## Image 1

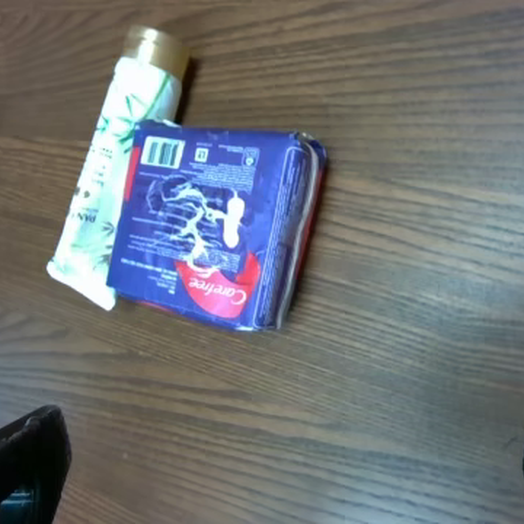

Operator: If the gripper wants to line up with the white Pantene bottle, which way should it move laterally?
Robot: Left
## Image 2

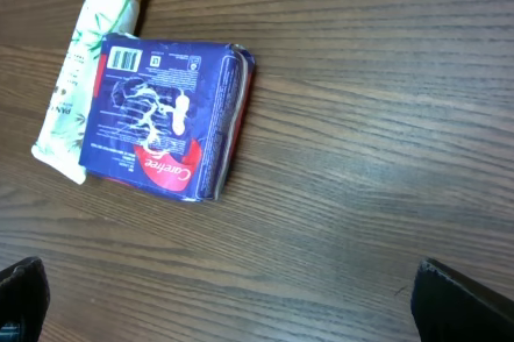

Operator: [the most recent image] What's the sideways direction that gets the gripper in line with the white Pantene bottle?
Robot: Left
